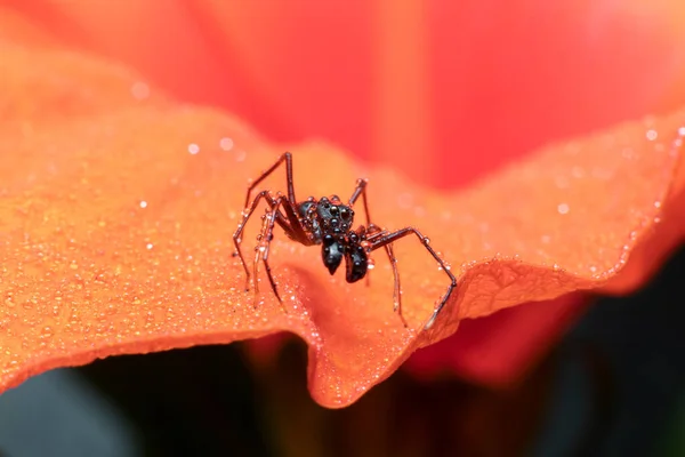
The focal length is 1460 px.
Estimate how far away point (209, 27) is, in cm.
9.8
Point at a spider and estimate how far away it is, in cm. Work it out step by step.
Pixel: (327, 234)
Edges: (244, 205), (454, 280)
Size in the image = √((454 - 244)² + (280 - 205)²) = 223 px
Real size ≈ 1.2 cm
Distance = focal length × real size / size in the image = 1460 × 1.2 / 223 = 7.9 cm
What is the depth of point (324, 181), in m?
0.085
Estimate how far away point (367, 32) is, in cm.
10.2
